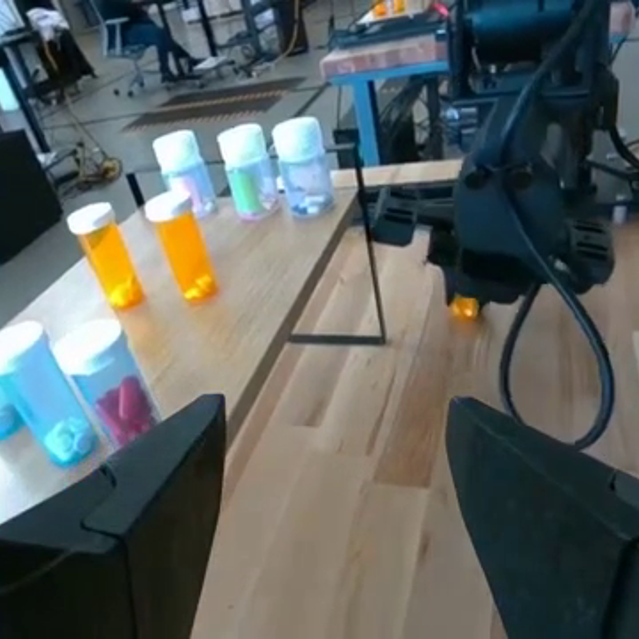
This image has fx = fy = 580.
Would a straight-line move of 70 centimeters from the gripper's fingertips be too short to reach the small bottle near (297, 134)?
no

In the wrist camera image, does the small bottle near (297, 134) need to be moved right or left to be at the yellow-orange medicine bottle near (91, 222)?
left

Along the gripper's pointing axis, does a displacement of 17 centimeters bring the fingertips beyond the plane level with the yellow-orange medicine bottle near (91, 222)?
no

